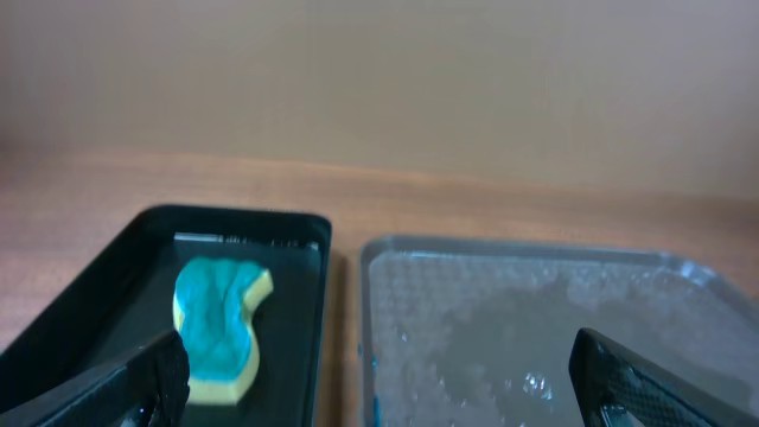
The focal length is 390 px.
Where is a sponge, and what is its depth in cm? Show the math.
Location: (222, 288)
Opposite edges: (174, 324), (255, 338)
Size in pixels = √((255 − 174)² + (338 − 324)²) = 82 px
Actual size ≈ 5.9 cm
Distance = focal length × actual size / size in pixels = 390 × 5.9 / 82 = 28.1 cm
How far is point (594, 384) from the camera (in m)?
0.085
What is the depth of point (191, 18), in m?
0.497
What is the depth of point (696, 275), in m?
0.439
